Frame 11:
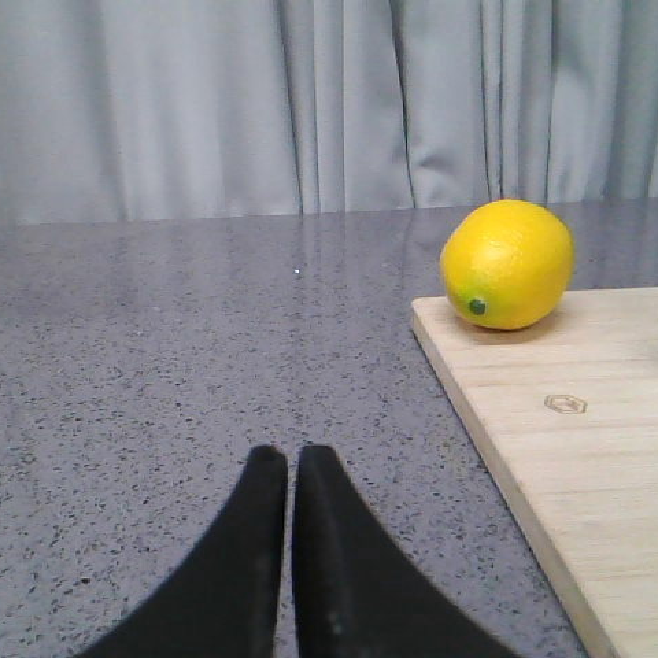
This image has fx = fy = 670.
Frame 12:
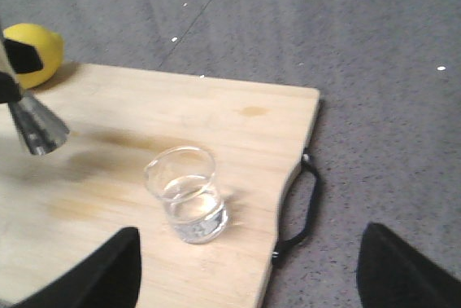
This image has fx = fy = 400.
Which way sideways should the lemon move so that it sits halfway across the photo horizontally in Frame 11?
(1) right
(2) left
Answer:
(2)
